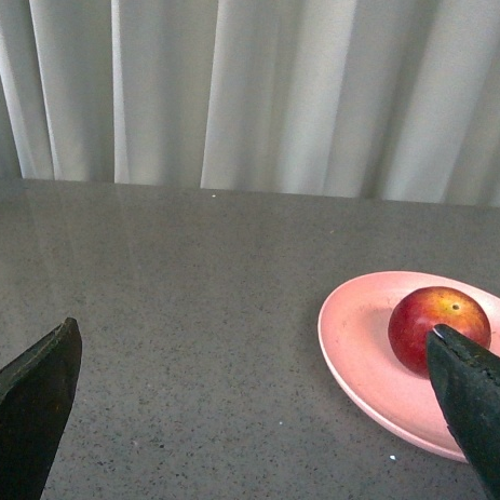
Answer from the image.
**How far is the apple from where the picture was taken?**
From where the picture was taken, the apple is about 14.3 in away.

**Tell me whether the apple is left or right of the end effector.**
The lateral correction needed for the apple is to the right.

